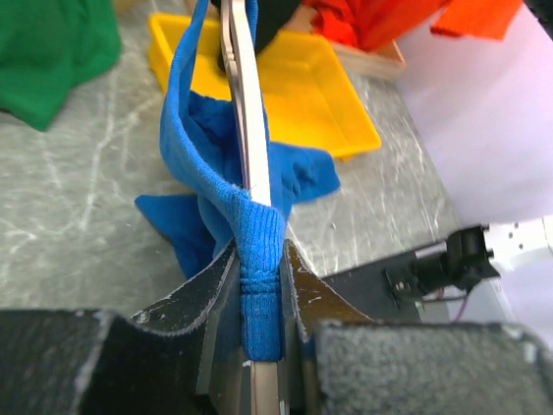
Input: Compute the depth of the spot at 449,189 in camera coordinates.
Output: 93.2cm
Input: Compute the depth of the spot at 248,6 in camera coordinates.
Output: 20.1cm
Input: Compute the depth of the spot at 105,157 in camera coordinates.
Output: 45.0cm
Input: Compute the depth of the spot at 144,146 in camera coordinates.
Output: 48.7cm
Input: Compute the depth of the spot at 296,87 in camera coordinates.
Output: 71.8cm
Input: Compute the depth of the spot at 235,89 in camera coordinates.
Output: 16.6cm
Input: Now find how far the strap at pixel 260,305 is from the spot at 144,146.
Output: 42.2cm
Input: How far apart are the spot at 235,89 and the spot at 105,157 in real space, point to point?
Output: 33.8cm
